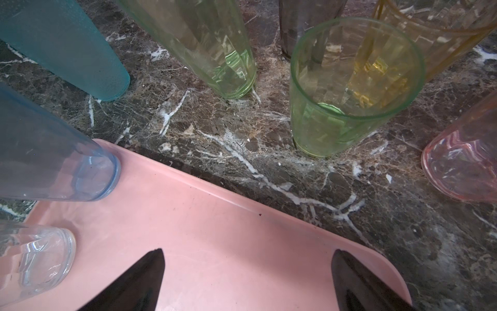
Suppose you stand behind the camera facing the same way. Which shoulder, right or left, is the frosted tumbler at (56,165) farther from? right
If the camera image were accidentally flipped horizontally twice, which side of the gripper would the frosted tumbler at (56,165) be on, right or left? left
